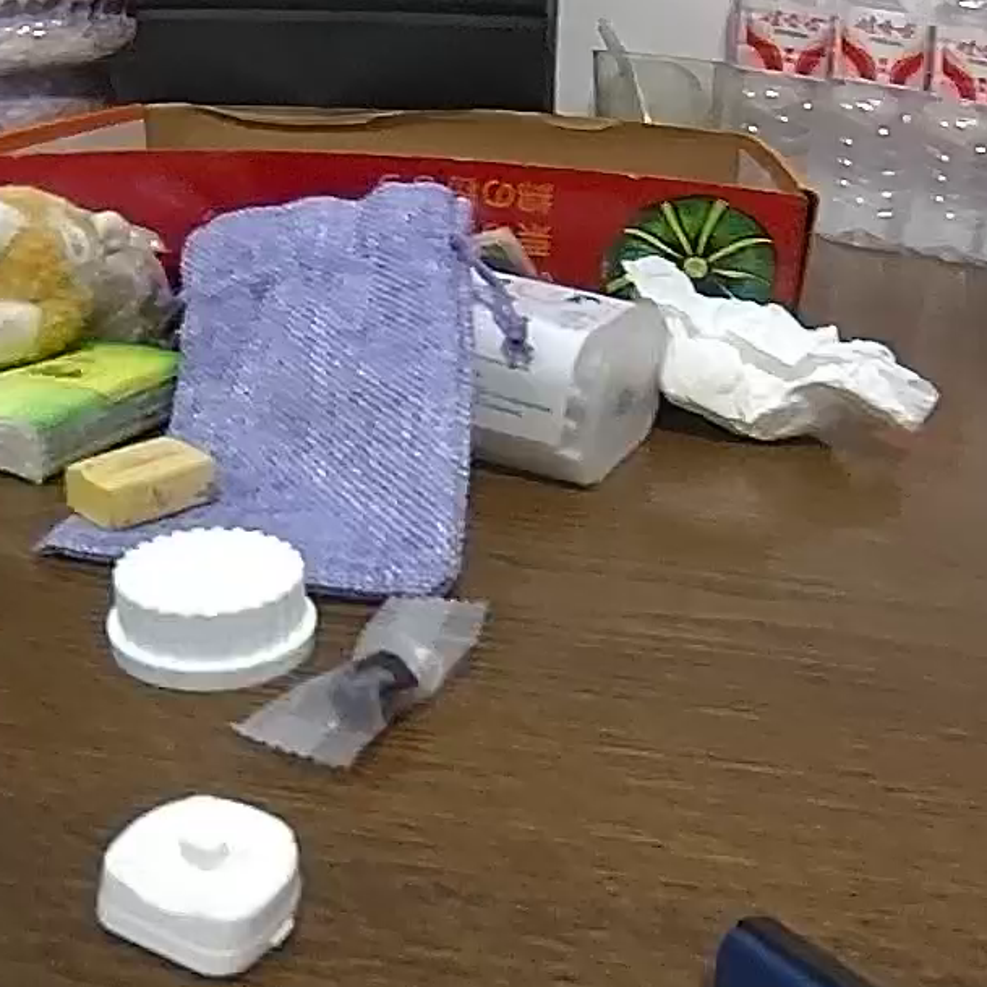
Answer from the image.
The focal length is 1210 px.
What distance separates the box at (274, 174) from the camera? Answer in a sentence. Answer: The estimated depth of the box at (274, 174) from the camera is 39.4 centimeters.
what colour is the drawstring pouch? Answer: light purple
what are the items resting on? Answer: They're on a brown wood-grain tabletop.
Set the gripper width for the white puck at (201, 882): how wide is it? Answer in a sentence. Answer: The width across the white puck at (201, 882) works out to 2.9 centimeters.
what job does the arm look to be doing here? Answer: probably picking up or sorting small items
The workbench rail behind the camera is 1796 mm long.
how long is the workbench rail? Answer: The workbench rail is 1796 mm long.
